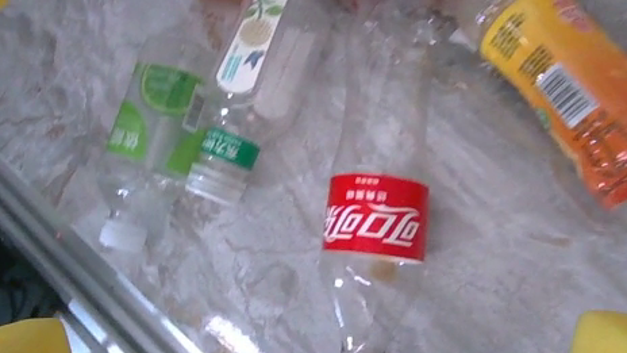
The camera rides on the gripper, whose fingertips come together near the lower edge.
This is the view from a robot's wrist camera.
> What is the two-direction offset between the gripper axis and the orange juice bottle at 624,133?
It's 15.5 cm to the right and 3.7 cm down in the gripper's frame.
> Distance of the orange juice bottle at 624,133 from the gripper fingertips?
23.3 cm from the fingertips.
